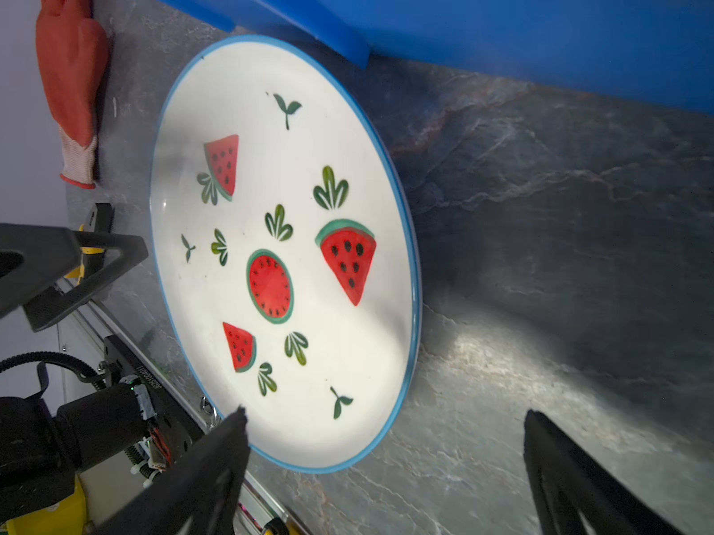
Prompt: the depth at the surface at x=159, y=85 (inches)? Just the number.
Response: 10.2

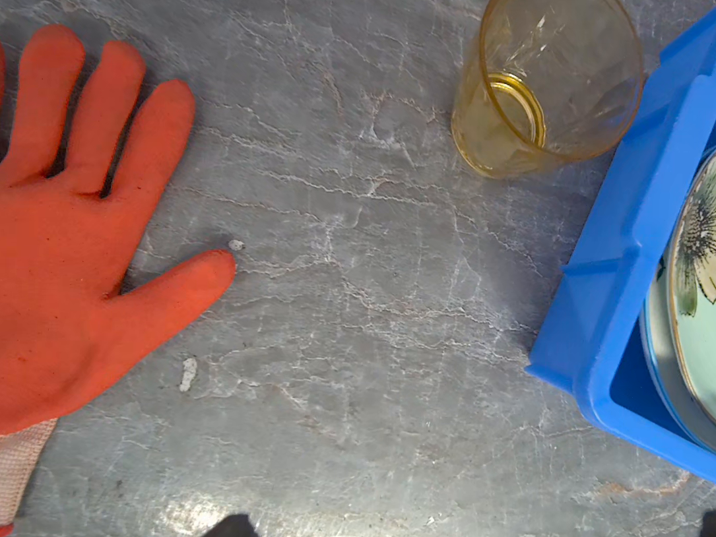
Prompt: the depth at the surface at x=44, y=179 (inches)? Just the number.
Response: 9.7

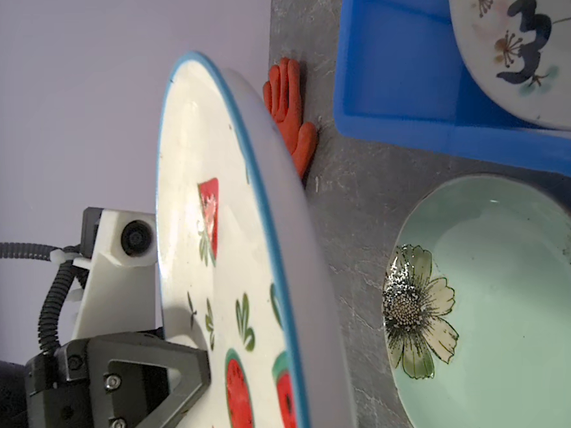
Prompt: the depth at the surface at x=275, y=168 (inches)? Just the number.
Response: 3.1

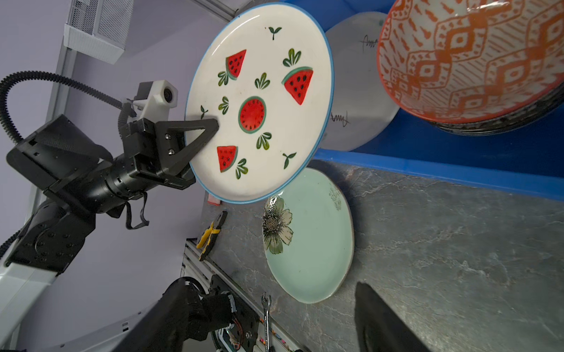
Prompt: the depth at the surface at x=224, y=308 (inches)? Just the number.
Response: 20.1

